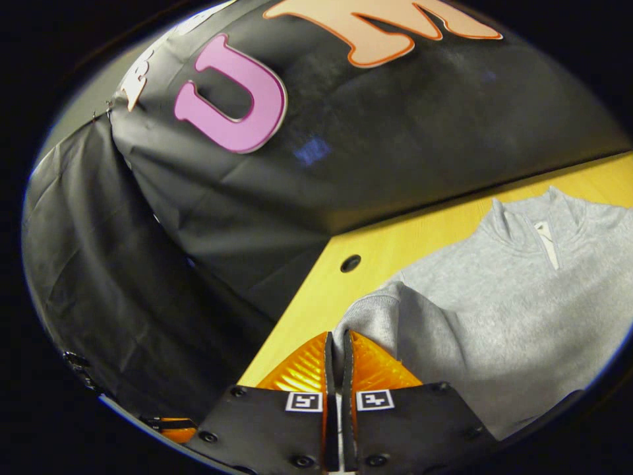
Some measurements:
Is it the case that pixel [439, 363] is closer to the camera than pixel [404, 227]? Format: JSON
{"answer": true}
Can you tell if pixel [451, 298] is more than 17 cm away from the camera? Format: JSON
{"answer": true}
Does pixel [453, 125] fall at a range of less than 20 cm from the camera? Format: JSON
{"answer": false}
